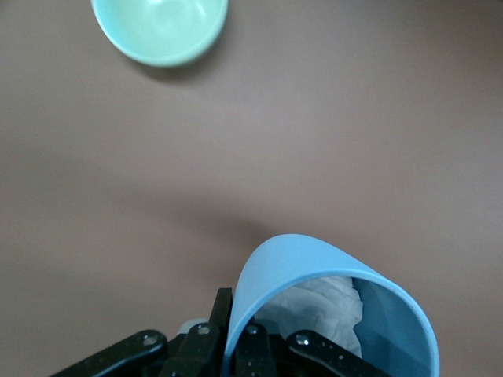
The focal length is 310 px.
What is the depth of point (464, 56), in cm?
37.4
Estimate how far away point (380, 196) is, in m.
0.392
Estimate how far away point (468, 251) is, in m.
0.404
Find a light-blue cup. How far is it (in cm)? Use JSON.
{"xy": [302, 258], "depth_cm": 13.2}
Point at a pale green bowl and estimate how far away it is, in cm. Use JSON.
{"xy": [159, 27], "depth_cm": 34.7}
